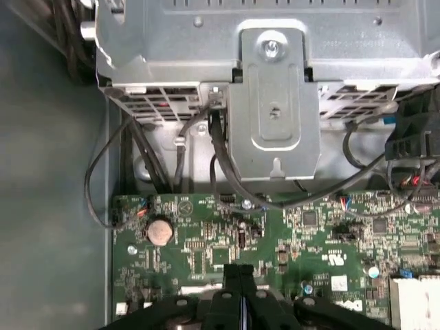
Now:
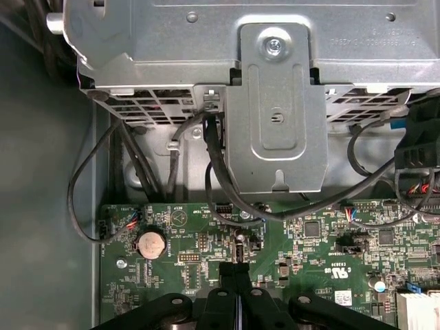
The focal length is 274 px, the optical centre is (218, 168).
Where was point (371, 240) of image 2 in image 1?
[366, 229]
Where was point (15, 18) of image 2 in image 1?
[44, 25]
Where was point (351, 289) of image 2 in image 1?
[347, 275]
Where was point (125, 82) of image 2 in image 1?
[139, 81]
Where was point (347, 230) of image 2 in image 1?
[343, 220]
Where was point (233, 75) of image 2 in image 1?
[235, 74]
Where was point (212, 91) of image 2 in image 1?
[216, 89]
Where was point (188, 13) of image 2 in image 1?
[195, 19]
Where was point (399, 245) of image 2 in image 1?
[392, 234]
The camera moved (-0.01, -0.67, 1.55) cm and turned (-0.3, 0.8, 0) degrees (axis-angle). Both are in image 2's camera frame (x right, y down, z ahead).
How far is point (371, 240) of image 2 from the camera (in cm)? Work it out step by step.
In image 1: (366, 229)
Lens distortion: small
With the camera's turn undone = (366, 229) rotated by (0.3, -0.8, 0) degrees = (361, 227)
Parallax in y = 227 - 240 = -13 px
Pixels from centre = 227 - 168 = 59 px
Depth = (focal length · move down - pixels from centre · move ahead) / parallax = (274 · (-0.67) - 59 · 1.55) / (-13) = (-183.58 - 91.45) / (-13) = -275.03 / (-13) = 21.2 cm
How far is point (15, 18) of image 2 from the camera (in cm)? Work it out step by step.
In image 1: (44, 25)
Lens distortion: small
With the camera's turn undone = (44, 25) rotated by (0.3, -0.8, 0) degrees = (38, 22)
Parallax in x = 38 - 15 = 23 px
Pixels from centre = 38 - 218 = -180 px
Depth = (focal length · move right - pixels from centre · move ahead) / parallax = (274 · (-0.01) - (-180) · 1.55) / 23 = (-2.74 - (-279)) / 23 = 276.26 / 23 = 12.0 cm
